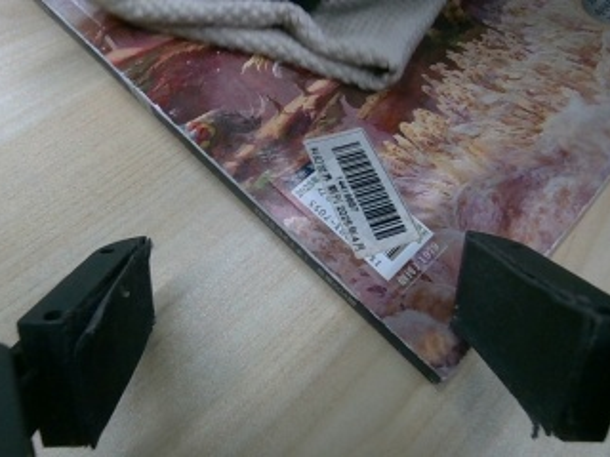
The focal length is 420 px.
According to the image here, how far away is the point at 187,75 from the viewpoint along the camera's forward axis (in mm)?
134

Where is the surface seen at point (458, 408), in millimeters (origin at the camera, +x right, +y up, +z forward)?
(37, -43, 102)

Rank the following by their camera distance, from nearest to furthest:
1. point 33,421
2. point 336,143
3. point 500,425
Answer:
point 33,421
point 500,425
point 336,143

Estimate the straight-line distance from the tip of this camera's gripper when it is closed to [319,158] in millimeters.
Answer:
30

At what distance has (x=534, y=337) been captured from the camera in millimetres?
71

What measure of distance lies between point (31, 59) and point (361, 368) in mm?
150

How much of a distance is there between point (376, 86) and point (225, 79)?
0.050 m

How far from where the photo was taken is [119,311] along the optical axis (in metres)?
0.071

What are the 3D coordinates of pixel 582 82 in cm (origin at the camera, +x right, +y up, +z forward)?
(9.6, 5.1, 15.0)

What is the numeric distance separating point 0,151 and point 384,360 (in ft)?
0.423

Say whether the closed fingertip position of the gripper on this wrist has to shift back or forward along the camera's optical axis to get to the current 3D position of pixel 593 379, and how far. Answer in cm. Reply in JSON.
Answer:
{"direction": "back", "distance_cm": 5.1}

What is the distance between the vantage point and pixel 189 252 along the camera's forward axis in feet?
0.371

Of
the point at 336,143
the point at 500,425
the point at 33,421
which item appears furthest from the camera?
the point at 336,143

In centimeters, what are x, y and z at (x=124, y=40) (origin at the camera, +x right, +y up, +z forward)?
(-6.3, 6.6, 13.9)

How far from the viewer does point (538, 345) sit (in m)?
0.070

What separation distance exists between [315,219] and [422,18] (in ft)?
0.284

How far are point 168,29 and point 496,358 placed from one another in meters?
0.139

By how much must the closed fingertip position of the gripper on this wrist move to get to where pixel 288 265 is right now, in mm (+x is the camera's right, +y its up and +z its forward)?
(-5, -3, 0)

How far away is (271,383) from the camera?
0.328ft

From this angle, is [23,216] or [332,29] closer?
[23,216]

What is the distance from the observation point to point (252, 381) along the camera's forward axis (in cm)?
10.0

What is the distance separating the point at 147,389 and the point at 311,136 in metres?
0.084

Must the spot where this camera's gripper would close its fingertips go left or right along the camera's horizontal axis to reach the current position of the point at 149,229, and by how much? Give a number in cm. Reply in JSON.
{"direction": "left", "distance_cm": 4.5}

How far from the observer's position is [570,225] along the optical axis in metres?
0.124

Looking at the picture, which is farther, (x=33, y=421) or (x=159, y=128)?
(x=159, y=128)

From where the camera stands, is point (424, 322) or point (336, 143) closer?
point (424, 322)

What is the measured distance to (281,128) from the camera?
0.419 feet
